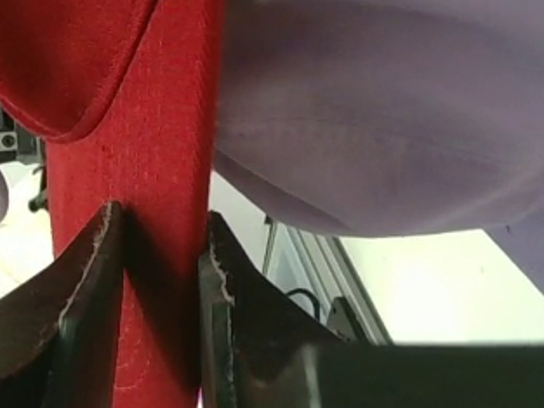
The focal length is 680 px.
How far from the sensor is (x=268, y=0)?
14.6cm

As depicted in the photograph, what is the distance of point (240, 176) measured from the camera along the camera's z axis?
18.4 cm

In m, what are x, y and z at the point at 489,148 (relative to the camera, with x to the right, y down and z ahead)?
(0.051, -0.013, 0.166)

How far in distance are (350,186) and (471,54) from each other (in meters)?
0.048

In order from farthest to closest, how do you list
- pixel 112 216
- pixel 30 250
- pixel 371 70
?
pixel 30 250 > pixel 371 70 > pixel 112 216

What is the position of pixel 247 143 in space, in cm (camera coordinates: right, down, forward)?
(-0.6, -1.6, 17.2)

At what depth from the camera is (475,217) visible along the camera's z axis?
19.5 cm

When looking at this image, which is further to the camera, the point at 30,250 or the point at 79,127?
the point at 30,250

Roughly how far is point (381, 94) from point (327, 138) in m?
0.019

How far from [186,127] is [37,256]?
0.359 m

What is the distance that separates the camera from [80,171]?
0.151m

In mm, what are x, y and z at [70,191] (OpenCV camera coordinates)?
(-49, -3, 160)

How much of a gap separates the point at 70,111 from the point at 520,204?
123 mm

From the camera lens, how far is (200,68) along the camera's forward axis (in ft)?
0.369

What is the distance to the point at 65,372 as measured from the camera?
0.232 ft

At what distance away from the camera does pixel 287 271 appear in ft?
2.800

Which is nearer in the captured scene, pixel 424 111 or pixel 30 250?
pixel 424 111

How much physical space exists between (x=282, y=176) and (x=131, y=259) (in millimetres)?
53

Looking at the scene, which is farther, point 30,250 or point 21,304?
point 30,250

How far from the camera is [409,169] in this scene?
17.5cm

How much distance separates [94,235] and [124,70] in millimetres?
31

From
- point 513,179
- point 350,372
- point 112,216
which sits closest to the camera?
point 350,372

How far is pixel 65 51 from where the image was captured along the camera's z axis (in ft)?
0.426
